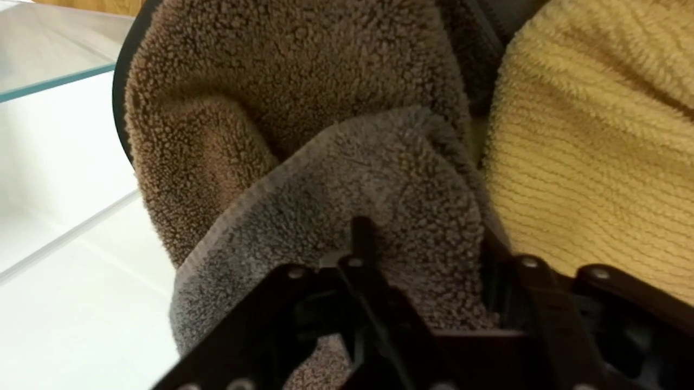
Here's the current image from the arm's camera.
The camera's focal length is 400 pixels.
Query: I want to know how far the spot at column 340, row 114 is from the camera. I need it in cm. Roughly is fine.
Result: roughly 19 centimetres
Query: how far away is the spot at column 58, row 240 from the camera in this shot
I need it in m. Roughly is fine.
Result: roughly 0.54 metres
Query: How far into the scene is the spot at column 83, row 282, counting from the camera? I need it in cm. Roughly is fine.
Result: roughly 124 centimetres
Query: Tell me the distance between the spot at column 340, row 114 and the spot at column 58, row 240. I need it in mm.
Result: roughly 531 millimetres
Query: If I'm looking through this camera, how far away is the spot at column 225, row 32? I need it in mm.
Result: roughly 170 millimetres
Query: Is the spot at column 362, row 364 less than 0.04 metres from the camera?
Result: no
